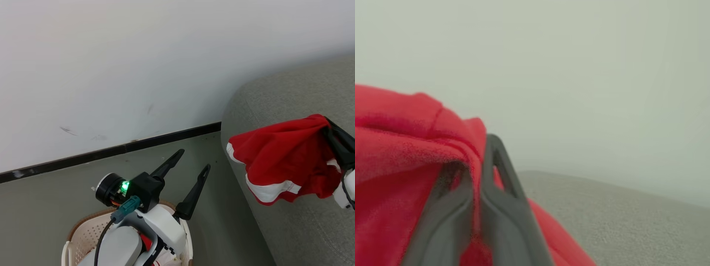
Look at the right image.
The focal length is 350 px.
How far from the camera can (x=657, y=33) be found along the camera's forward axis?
0.49 m

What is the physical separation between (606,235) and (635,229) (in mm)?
43

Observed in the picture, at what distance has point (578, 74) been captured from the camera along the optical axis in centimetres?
51.9

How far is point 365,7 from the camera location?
51.0cm

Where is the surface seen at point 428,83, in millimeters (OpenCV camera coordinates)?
(-167, -80, 549)

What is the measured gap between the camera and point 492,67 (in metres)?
0.53

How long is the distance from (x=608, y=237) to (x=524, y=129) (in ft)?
0.70

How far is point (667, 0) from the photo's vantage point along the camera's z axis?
0.47 metres

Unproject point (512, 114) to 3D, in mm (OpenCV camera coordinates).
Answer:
(-32, -29, 555)

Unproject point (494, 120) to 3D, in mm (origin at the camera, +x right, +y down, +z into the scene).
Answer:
(-62, -20, 561)

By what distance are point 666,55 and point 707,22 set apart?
0.06m

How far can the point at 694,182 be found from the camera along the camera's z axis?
1.855 ft

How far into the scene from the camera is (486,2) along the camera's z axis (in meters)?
0.49

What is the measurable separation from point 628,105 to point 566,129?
0.09 m

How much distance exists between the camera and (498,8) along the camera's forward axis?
0.49 m

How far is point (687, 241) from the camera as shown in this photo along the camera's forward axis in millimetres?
450

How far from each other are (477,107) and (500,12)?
146 mm

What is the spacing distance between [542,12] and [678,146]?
269mm
